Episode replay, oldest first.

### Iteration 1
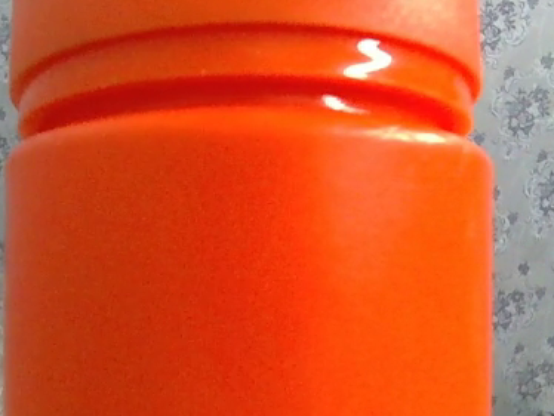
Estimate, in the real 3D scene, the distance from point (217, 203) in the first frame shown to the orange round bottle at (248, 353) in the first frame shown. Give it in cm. 1.2 centimeters

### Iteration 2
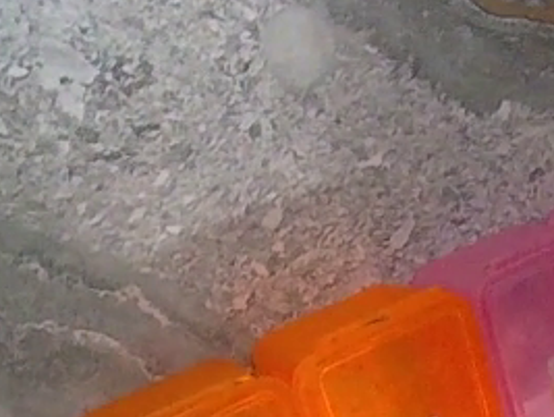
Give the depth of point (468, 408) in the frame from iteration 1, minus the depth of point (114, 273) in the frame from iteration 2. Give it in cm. -6.4 centimeters
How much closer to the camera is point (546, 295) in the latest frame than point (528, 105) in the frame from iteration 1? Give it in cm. 47.1 centimeters
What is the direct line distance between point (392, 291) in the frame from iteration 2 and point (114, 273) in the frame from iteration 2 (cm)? 4.1 centimeters
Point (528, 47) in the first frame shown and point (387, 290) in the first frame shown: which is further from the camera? point (528, 47) in the first frame shown
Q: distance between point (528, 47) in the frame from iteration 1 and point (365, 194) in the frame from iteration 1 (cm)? 59.6 centimeters
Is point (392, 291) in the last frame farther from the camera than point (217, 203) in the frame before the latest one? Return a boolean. true
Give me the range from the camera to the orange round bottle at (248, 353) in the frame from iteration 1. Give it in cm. 4.5 centimeters
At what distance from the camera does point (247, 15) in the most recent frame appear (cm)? 12.6 centimeters
